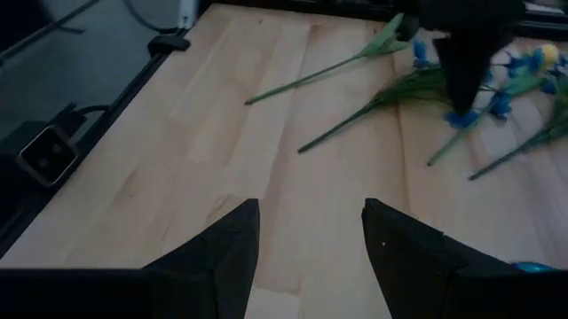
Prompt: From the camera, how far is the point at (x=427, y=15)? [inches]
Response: ~8.7 in

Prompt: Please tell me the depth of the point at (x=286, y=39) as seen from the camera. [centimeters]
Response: ~46.0 cm

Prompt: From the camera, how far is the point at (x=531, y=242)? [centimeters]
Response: ~25.2 cm

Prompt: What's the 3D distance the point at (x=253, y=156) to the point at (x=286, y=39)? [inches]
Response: ~9.7 in

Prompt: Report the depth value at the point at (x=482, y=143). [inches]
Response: ~12.9 in

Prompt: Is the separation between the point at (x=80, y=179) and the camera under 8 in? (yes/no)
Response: no

